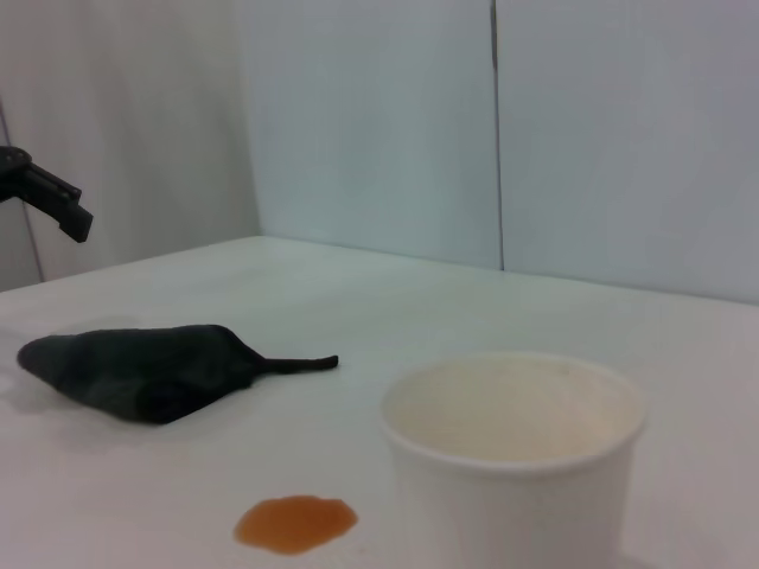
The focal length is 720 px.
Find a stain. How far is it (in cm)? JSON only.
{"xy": [294, 522], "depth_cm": 29.2}
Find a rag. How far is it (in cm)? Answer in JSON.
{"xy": [144, 369], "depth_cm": 41.2}
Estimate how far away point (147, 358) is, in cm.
41.6
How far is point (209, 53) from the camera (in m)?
1.002
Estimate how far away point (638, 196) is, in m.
0.527
